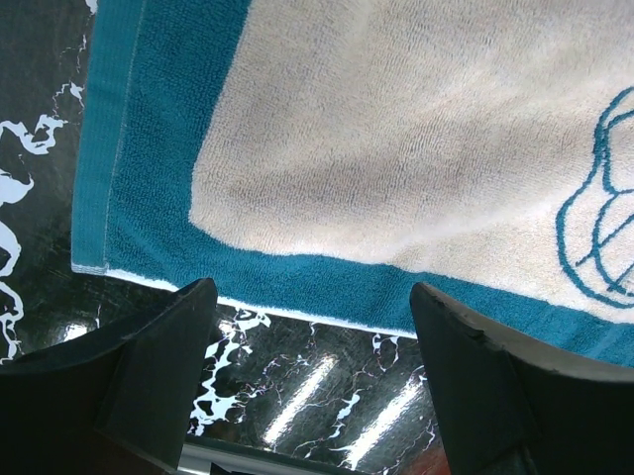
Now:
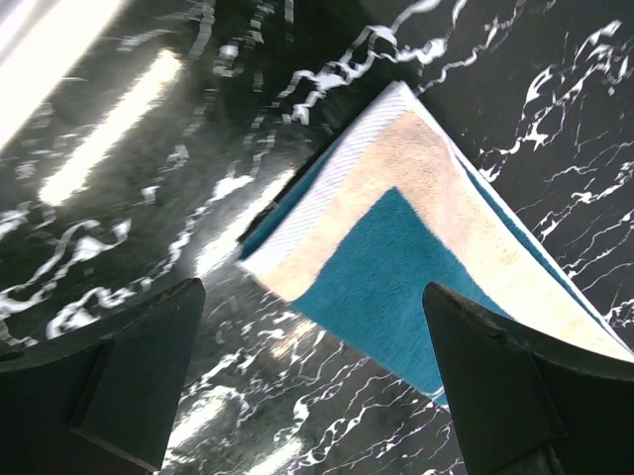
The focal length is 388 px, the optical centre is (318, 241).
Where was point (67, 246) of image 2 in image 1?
out of view
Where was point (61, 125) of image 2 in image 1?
out of view
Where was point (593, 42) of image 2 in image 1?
out of view
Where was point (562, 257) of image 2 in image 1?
out of view
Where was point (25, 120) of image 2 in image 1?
out of view
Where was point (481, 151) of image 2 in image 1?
out of view
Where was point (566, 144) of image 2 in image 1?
out of view
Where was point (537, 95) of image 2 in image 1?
out of view
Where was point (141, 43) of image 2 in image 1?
out of view
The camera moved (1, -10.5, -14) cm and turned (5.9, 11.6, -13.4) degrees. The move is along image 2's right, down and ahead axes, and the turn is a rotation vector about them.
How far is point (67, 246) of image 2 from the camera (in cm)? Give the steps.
Match in image 1: out of view, so can't triangulate
Estimated depth ≈ 26.5 cm
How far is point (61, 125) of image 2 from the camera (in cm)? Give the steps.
Match in image 1: out of view, so can't triangulate
Estimated depth ≈ 23.2 cm
